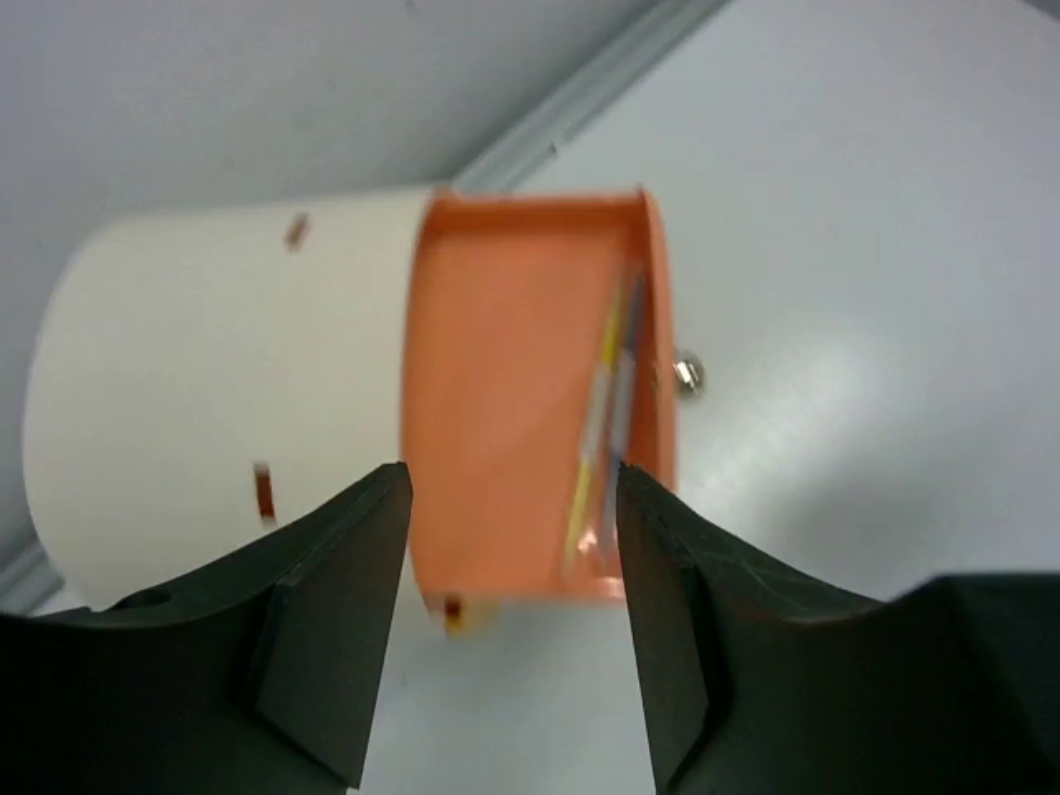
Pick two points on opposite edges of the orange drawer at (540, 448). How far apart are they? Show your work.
Actual span ≈ 18.7 cm
Edge pixels: (537, 197), (543, 598)
Span in pixels = √((543 - 537)² + (598 - 197)²) = 401 px
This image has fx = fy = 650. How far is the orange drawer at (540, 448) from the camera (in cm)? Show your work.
Depth = focal length · actual span / span in pixels = 650 · 18.7 / 401 = 30.3 cm
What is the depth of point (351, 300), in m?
0.258
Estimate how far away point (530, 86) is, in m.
0.583
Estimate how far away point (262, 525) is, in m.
0.252
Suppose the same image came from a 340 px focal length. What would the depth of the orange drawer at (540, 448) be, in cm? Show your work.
Depth = focal length · actual span / span in pixels = 340 · 18.7 / 401 = 15.9 cm
